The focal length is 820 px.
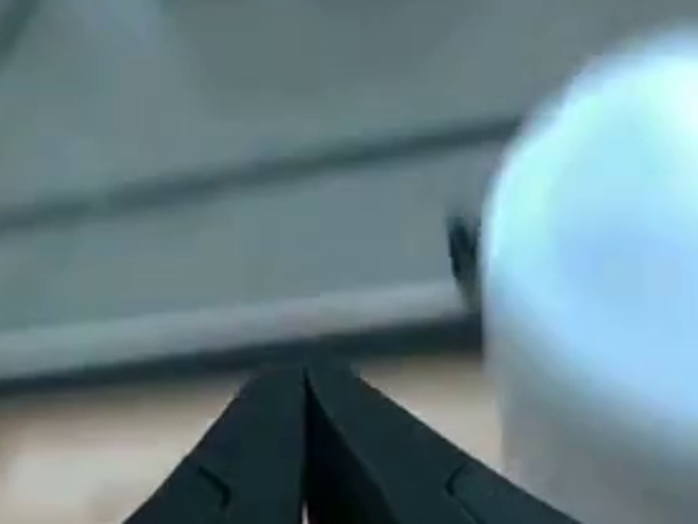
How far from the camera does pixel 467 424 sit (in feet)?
1.239

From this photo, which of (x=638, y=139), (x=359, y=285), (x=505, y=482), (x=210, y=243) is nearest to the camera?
(x=505, y=482)

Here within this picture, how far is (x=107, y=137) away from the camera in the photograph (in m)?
2.026

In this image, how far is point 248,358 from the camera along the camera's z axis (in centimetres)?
41.8

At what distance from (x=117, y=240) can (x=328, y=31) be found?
0.811 m

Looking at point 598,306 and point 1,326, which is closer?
point 598,306

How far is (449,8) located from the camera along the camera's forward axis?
2.106 m

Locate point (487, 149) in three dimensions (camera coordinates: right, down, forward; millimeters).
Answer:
(278, -231, 1744)

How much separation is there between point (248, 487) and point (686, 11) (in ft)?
6.848

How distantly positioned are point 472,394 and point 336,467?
313 mm

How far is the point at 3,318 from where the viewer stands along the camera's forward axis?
166.5cm

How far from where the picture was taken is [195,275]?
164.9 centimetres

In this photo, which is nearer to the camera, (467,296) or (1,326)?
(467,296)

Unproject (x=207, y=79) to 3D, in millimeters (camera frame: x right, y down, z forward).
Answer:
(-372, -478, 2113)

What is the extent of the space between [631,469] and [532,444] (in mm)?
20

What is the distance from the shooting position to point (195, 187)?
183.6 centimetres

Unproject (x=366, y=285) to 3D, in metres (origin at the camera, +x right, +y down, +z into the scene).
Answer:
(0.028, 0.045, 1.559)

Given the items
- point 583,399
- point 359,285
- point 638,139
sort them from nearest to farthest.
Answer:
1. point 583,399
2. point 638,139
3. point 359,285

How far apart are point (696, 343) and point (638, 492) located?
1.07 inches

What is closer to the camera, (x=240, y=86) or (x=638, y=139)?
(x=638, y=139)

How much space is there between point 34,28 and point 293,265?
143.9cm

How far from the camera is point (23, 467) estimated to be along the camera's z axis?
406mm

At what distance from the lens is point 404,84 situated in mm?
1936
